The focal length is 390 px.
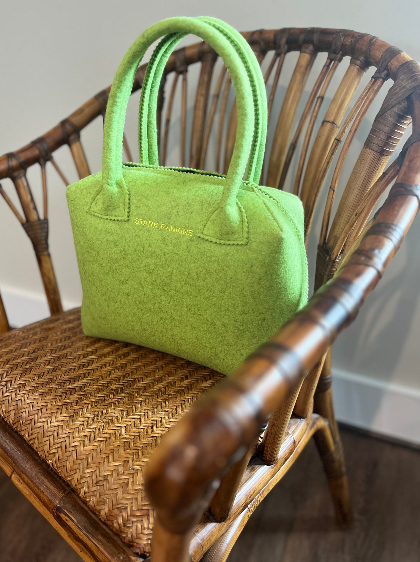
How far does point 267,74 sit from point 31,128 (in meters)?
0.67

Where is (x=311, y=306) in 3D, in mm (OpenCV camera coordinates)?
(73, 19, 283)

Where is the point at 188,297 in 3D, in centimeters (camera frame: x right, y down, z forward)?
(-3, 2, 51)

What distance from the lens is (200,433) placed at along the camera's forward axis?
21cm

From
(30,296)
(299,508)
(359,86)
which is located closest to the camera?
(359,86)

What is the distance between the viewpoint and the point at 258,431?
0.25 meters

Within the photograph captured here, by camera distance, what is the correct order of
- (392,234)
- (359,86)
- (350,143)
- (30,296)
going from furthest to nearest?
1. (30,296)
2. (359,86)
3. (350,143)
4. (392,234)

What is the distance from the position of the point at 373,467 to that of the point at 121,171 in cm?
86

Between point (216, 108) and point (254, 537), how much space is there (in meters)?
0.86

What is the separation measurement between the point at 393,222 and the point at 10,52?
40.9 inches

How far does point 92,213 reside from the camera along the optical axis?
0.54 metres

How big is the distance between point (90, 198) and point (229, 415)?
415 mm

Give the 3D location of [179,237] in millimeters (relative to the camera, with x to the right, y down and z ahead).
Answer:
(-37, -54, 486)

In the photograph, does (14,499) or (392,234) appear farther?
(14,499)

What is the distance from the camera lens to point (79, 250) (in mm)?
574

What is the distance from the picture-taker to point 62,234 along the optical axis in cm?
115

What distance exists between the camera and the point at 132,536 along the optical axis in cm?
37

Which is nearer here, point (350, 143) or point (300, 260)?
point (300, 260)

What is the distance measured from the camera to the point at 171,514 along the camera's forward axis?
8.6 inches

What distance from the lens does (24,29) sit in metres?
0.93

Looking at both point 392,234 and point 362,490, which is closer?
point 392,234

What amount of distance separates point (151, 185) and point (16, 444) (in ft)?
1.22

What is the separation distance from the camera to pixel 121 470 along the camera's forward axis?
1.35 ft
